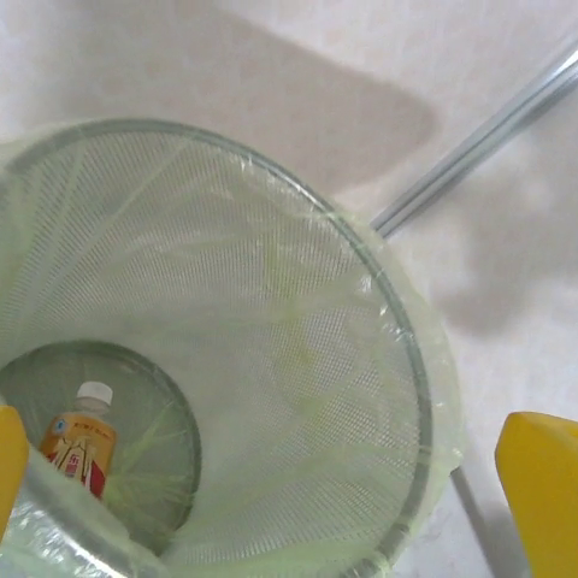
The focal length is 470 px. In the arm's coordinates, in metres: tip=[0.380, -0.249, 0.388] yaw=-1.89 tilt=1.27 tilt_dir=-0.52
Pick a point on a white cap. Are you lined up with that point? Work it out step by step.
White cap: at (95, 391)
Going straight down, the gripper lands at: (106, 523)
Error right in the picture ≈ 0.034 m (measured parallel to the ground, though from here the point appears left of the landing spot)
Error up in the picture ≈ 0.151 m
Picture right, in the arm's axes = (cos(yaw), sin(yaw)) = (cos(-1.89), sin(-1.89)) = (-0.314, -0.949)
Picture up, in the arm's axes = (-sin(yaw), cos(yaw)) = (0.949, -0.314)
Move = error right × picture right + error up × picture up = 0.034 × (-0.314, -0.949) + 0.151 × (0.949, -0.314) = (0.133, -0.080) m
Target = tip + move = (0.380, -0.249) + (0.133, -0.080) = (0.513, -0.329) m
Length of the move = √(0.133² + (-0.080)²) = 0.155 m
Lined up (within 0.02 m)? 0.155 ≥ 0.02, so no
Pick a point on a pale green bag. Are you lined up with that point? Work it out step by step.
Pale green bag: at (402, 361)
Going straight down, the gripper lands at: (106, 523)
Error right in the picture ≈ 0.171 m
Error up in the picture ≈ 0.122 m
Picture right, in the arm's axes = (cos(yaw), sin(yaw)) = (cos(-1.89), sin(-1.89)) = (-0.314, -0.949)
Picture up, in the arm's axes = (-sin(yaw), cos(yaw)) = (0.949, -0.314)
Move = error right × picture right + error up × picture up = 0.171 × (-0.314, -0.949) + 0.122 × (0.949, -0.314) = (0.062, -0.201) m
Target = tip + move = (0.380, -0.249) + (0.062, -0.201) = (0.442, -0.450) m
Length of the move = √(0.062² + (-0.201)²) = 0.210 m
Lined up (within 0.02 m)? 0.210 ≥ 0.02, so no
